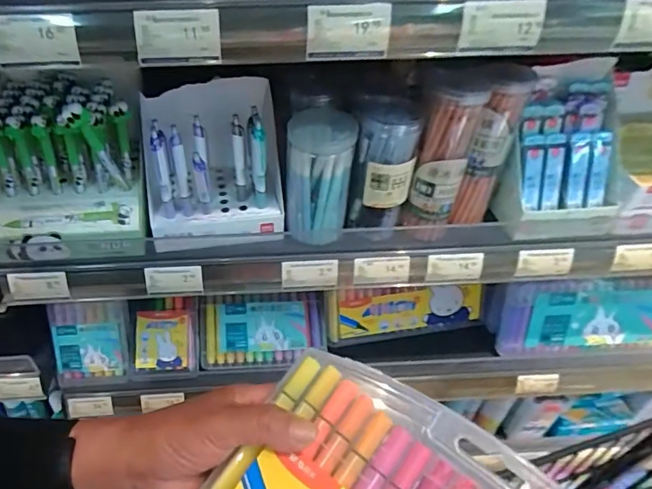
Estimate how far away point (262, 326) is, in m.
0.73
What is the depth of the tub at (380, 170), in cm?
52.6
